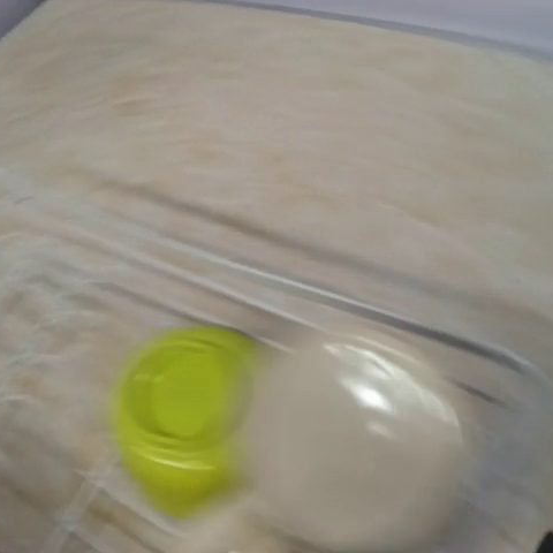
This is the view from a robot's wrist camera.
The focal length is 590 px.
What's the physical length of the lime-green bowl? Measure in inches. Answer in JSON.
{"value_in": 4}
i need the depth for the lime-green bowl
Measure in inches. Answer in JSON.
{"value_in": 12}
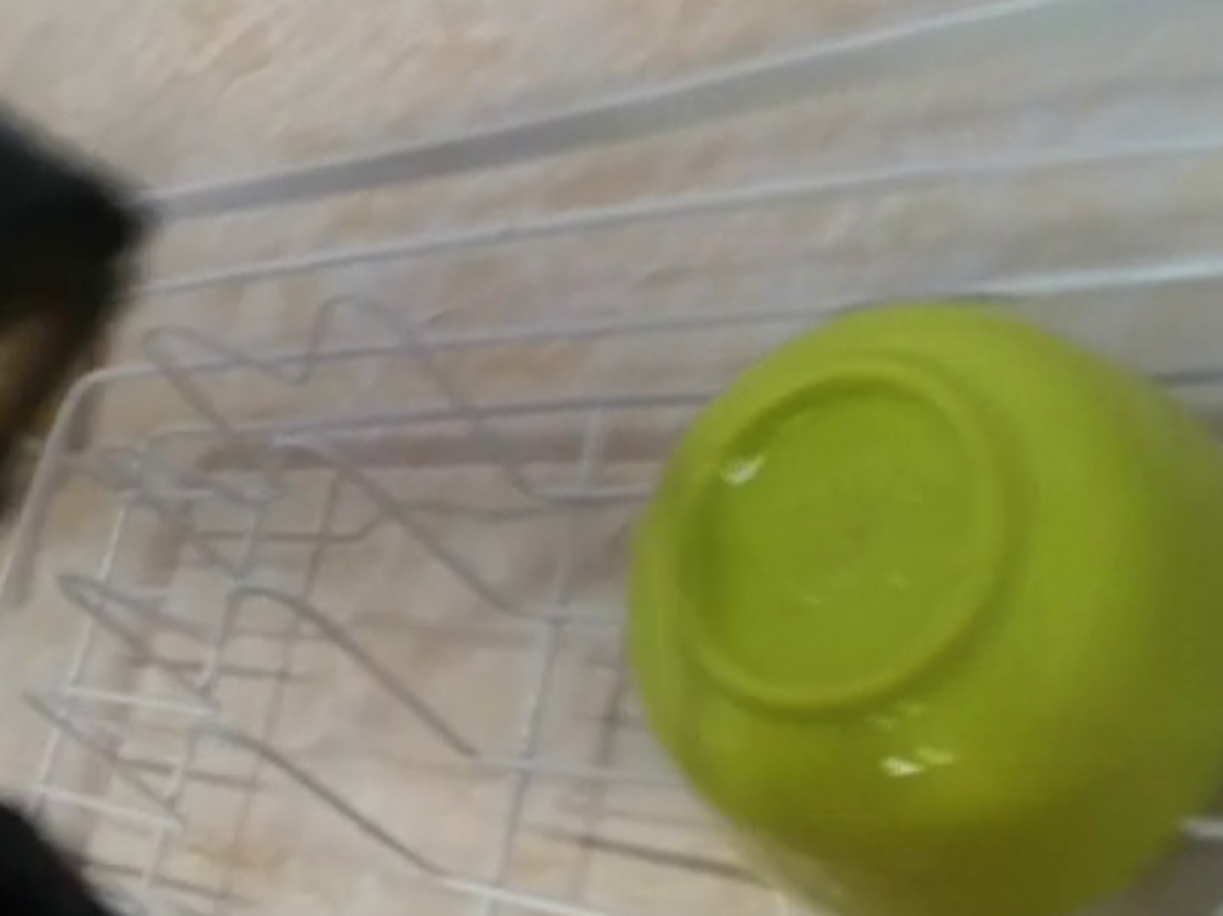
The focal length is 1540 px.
i need the depth for the lime-green bowl
Measure in inches. Answer in JSON.
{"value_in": 9}
